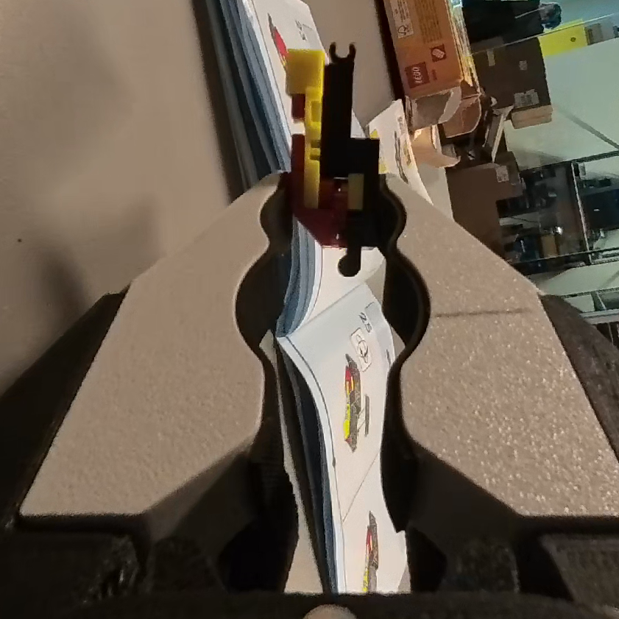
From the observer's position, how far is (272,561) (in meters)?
0.183

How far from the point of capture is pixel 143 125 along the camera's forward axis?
0.147 meters

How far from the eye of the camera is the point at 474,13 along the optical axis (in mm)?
3619

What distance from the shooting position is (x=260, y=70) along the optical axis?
7.14 inches

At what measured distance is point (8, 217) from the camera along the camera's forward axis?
0.362 ft

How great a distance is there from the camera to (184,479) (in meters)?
0.072

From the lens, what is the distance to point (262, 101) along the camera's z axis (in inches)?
7.22

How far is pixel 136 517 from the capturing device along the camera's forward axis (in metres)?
0.068

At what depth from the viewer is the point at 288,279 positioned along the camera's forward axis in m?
0.196
